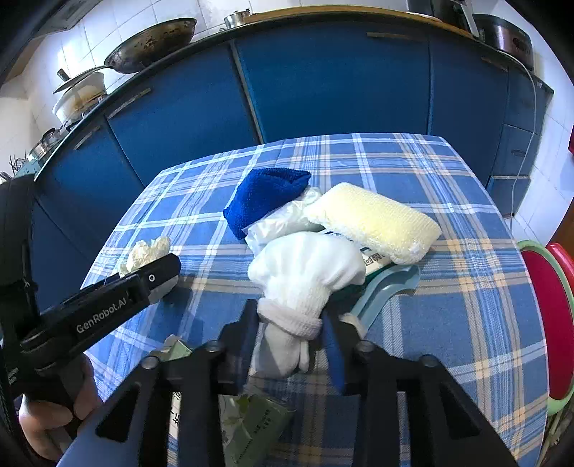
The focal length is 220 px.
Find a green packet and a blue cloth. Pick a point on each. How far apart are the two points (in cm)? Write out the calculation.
Green packet: pixel (254, 419), depth ≈ 8.6 cm
Blue cloth: pixel (266, 188), depth ≈ 16.7 cm
Offset in the image plane ≈ 13.3 cm
Depth offset = 16.7 − 8.6 = 8.1 cm
Distance = √(offset in the image plane² + depth offset²) = √(13.3² + 8.1²) = 15.6 cm
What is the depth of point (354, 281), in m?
0.11
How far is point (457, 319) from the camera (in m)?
0.11
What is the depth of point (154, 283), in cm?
13.6
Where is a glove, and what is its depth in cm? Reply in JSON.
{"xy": [300, 268], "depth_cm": 11.2}
